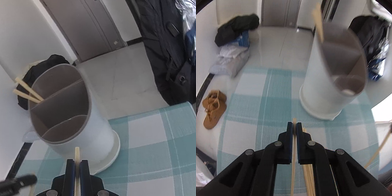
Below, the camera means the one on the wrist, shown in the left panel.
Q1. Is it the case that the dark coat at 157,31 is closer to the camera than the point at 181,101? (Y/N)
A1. Y.

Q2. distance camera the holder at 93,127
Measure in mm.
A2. About 205 mm.

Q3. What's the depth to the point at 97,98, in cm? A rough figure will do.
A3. About 134 cm.

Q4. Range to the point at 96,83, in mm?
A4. About 1603 mm.

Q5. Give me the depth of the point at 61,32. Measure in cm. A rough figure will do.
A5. About 229 cm.

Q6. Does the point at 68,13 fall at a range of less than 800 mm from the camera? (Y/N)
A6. N.

